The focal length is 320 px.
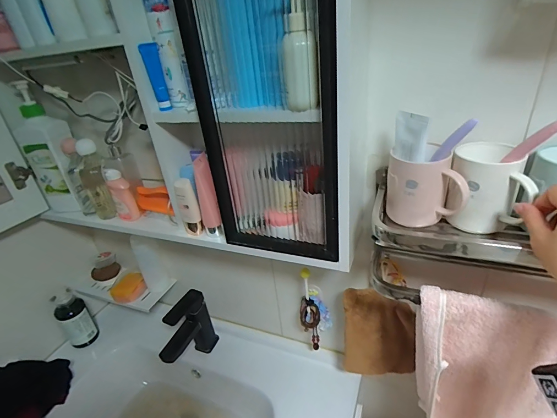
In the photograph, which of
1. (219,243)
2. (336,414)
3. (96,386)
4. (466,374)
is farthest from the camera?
(96,386)

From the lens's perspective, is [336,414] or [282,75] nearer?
[282,75]

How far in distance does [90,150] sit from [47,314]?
431 millimetres

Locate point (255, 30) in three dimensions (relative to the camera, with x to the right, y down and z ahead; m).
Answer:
(-0.029, -0.218, 0.385)

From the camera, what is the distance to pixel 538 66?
37.3cm

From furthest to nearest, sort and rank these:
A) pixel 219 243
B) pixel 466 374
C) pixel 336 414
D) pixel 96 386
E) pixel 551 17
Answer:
pixel 96 386, pixel 336 414, pixel 219 243, pixel 466 374, pixel 551 17

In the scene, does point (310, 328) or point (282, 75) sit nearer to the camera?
point (282, 75)

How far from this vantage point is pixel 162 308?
0.870 meters

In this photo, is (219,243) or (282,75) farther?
(219,243)

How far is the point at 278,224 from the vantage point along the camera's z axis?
50.5 cm

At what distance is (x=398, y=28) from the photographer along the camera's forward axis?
412mm

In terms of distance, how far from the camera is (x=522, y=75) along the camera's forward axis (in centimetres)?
38.5

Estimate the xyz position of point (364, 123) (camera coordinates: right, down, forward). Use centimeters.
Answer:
(12.7, -12.7, 46.9)

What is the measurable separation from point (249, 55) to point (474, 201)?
34.0cm

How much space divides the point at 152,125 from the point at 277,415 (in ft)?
2.066

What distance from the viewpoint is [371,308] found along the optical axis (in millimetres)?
585

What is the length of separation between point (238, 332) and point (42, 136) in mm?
629

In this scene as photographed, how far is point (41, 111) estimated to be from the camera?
74.9cm

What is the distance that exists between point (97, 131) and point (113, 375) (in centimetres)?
59.1

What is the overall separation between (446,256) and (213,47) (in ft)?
1.363

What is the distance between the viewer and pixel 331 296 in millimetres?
678

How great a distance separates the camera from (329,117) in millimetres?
384

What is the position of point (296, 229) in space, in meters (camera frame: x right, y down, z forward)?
(0.029, 0.033, 0.500)
